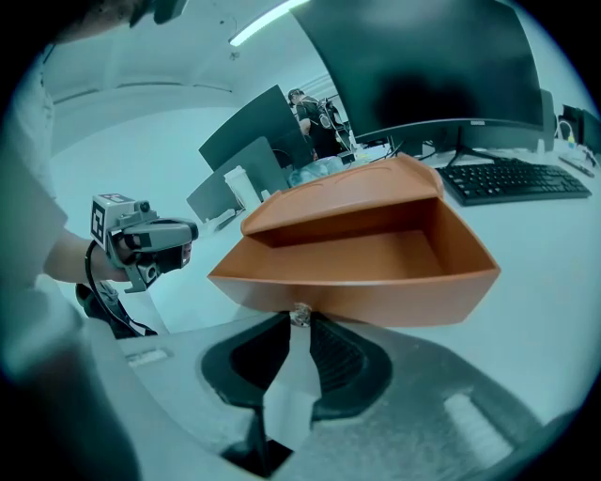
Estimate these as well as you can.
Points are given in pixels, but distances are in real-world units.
Can you estimate how far point (390, 142) is from point (177, 290)? Round it. Answer: It comes to 32 inches.
Can you estimate how far point (211, 256) is from point (197, 271)? Round it. Answer: It comes to 3 inches.
Can you estimate how far point (185, 313) is from point (378, 116)? Round it. Answer: It comes to 23 inches.
Okay, point (372, 204) versus point (177, 290): which one's closer to the camera? Answer: Point (372, 204) is nearer the lens.
